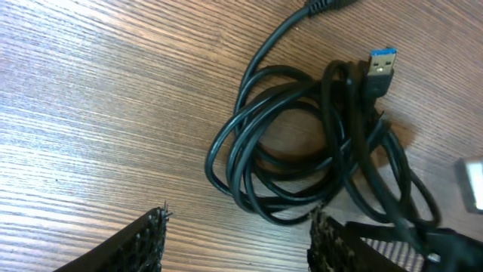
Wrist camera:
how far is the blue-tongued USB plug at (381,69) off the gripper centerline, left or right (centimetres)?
Roughly 8.2 cm right.

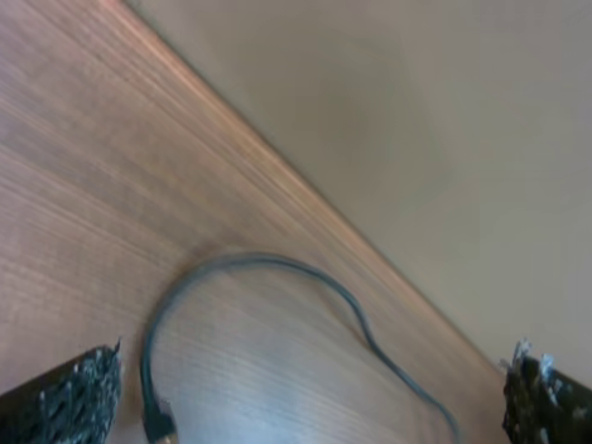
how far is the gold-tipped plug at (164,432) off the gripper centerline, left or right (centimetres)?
Roughly 8.5 cm left.

